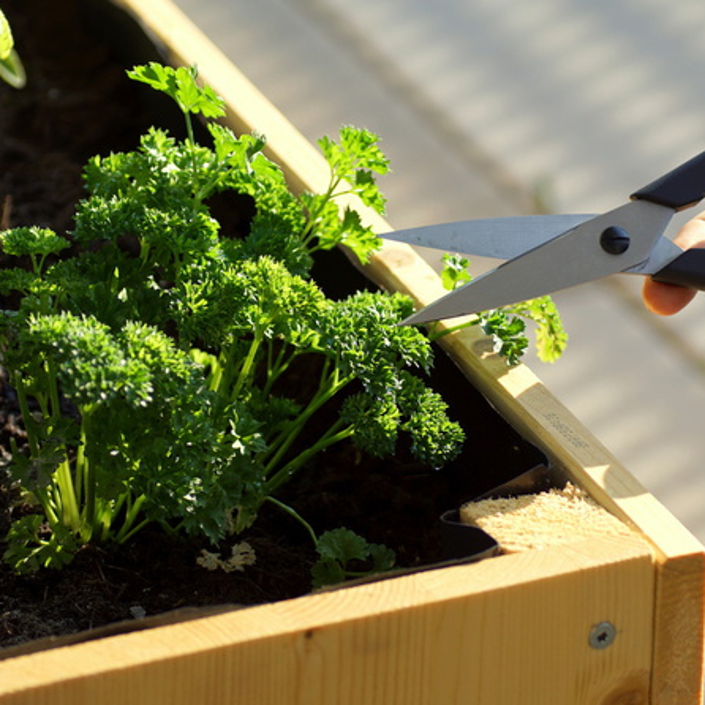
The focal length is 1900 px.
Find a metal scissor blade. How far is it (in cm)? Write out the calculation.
Pixel: (558, 261)
Edge pixels: (403, 321), (672, 214)
Span in pixels = √((672 - 403)² + (321 - 214)²) = 289 px
True span ≈ 10.8 cm
Distance from the camera = focal length · true span / span in pixels = 1900 · 10.8 / 289 = 71.0 cm
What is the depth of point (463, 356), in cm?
76.3
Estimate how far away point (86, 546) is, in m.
0.716
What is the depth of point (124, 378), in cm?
60.5
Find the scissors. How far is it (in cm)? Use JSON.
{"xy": [648, 223], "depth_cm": 71.9}
